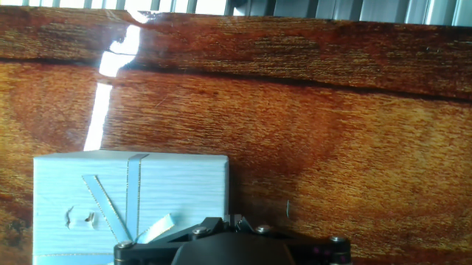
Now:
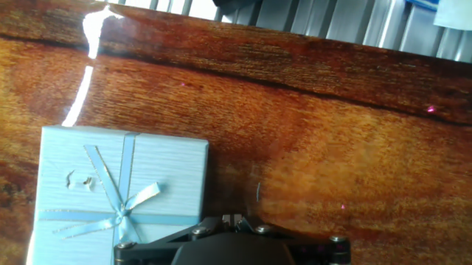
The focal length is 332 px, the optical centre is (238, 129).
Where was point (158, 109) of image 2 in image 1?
[170, 123]
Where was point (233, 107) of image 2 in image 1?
[254, 113]
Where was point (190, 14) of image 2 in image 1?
[197, 11]
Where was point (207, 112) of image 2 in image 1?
[225, 123]
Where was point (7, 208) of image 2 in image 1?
[16, 247]
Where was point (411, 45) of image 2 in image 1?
[466, 19]
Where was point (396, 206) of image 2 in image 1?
[466, 218]
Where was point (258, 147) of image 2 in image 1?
[288, 158]
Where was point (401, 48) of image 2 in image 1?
[455, 23]
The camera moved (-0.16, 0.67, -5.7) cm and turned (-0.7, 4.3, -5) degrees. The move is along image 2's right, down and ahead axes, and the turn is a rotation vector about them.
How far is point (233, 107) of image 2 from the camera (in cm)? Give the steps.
Same point in image 1: (254, 113)
Lens distortion: small
Without the rotation = (254, 113) rotated by (0.7, -4.3, 5) degrees = (231, 109)
Parallax in x = 231 - 233 = -2 px, too small to triangulate
Depth ≈ 38.8 cm
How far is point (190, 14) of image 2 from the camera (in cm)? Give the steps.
Same point in image 1: (197, 11)
Lens distortion: small
Without the rotation = (197, 11) rotated by (0.7, -4.3, 5) degrees = (182, 1)
Parallax in y = 1 - 14 = -13 px
Pixels from centre = 1 - 129 = -128 px
Depth = (focal length · move down - pixels from centre · move ahead) / parallax = (332 · 0.67 - (-128) · (-5.7)) / (-13) = (222.44 - 729.6) / (-13) = -507.16 / (-13) = 39.0 cm
